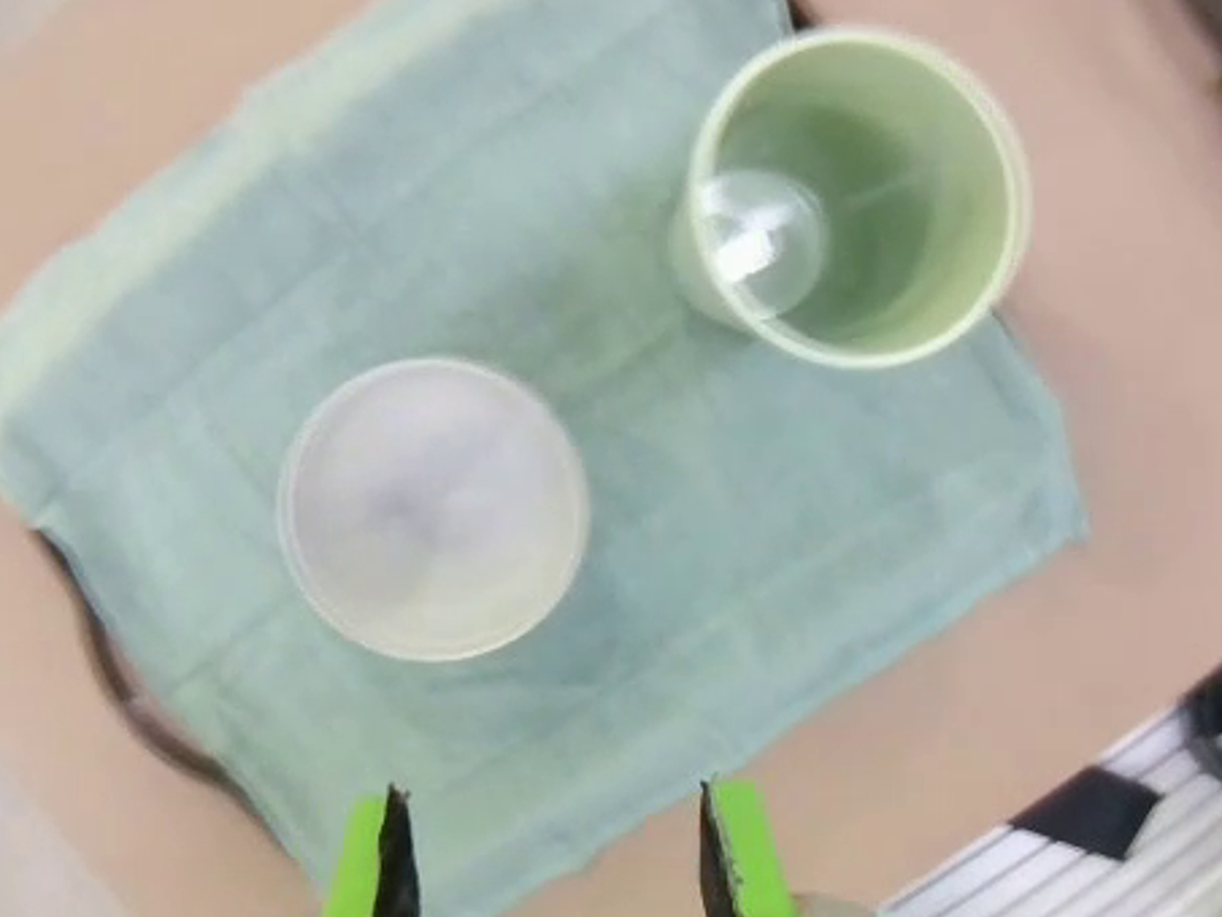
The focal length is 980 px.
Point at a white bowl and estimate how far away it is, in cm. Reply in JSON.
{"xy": [433, 509], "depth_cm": 40.7}
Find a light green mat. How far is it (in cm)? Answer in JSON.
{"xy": [569, 261], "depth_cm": 38.4}
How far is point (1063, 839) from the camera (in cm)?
62.3
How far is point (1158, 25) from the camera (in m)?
0.362
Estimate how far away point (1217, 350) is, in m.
0.406
